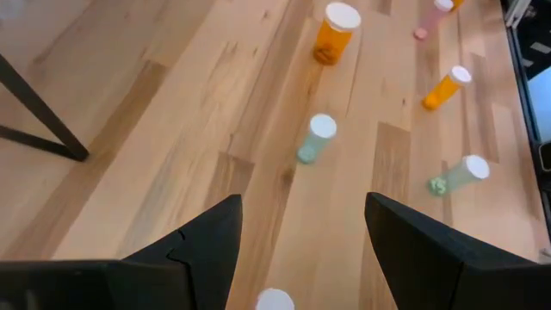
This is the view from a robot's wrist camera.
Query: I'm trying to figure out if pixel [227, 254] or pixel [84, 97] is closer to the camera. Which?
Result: pixel [227, 254]
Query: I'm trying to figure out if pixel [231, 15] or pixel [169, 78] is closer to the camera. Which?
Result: pixel [169, 78]
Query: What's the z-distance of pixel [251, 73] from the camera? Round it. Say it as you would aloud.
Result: thirty-six centimetres
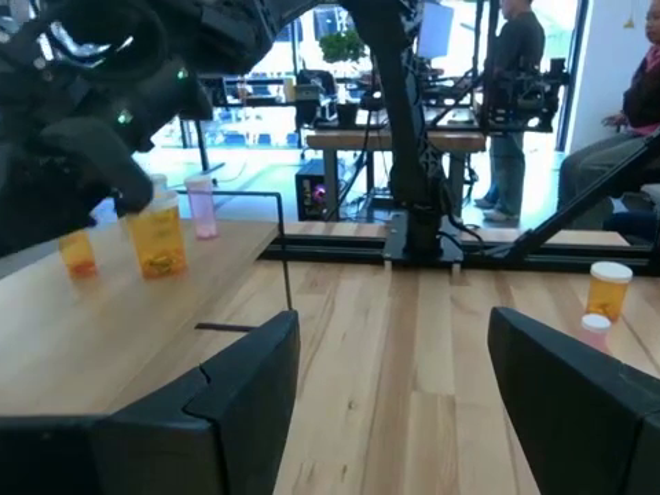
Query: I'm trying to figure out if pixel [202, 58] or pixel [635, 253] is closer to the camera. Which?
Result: pixel [202, 58]
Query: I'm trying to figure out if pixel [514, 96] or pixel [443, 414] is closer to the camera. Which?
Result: pixel [443, 414]
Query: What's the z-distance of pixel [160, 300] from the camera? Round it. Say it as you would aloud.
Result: thirty-five centimetres
